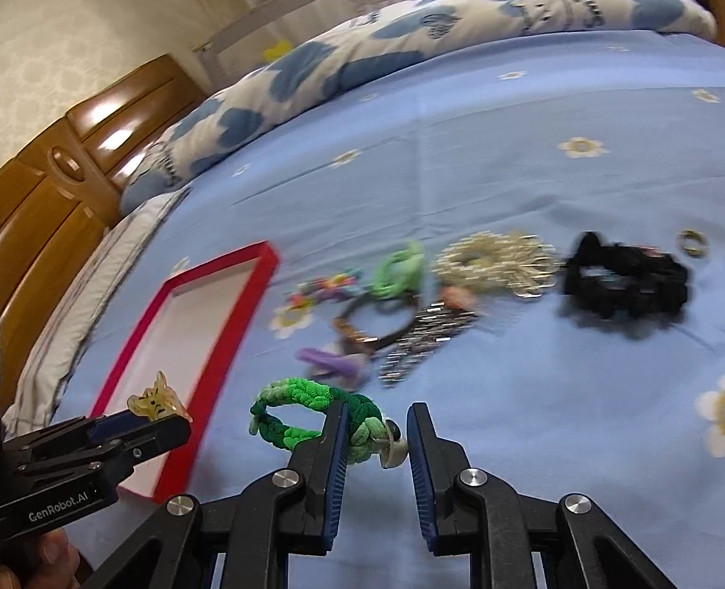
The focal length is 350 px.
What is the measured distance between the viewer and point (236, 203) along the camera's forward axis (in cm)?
56.0

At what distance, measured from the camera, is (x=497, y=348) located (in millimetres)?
191

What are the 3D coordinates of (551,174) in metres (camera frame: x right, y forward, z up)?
(0.173, 0.277, 0.114)

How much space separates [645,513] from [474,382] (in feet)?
0.385

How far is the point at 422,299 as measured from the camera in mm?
239

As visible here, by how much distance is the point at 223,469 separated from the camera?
0.207m

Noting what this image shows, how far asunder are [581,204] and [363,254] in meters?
0.193

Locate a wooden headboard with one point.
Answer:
(27, 204)

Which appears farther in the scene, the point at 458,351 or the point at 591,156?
the point at 591,156

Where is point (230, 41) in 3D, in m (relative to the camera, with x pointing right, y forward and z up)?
(-0.673, 1.343, 1.298)

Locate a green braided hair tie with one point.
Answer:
(310, 412)

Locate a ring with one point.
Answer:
[692, 244]

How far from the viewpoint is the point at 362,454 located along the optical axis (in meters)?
0.122

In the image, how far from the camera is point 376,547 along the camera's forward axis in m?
0.135

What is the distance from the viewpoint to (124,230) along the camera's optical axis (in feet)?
2.375

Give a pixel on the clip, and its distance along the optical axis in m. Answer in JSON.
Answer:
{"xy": [157, 403], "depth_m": 0.174}

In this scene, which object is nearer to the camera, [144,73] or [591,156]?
[591,156]

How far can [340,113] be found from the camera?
26.17 inches

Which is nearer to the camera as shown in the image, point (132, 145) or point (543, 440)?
point (543, 440)

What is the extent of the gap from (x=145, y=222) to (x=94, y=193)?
1.599ft

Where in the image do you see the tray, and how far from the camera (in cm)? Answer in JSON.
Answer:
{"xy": [259, 284], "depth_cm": 34.1}

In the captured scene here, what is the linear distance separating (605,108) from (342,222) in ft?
1.208
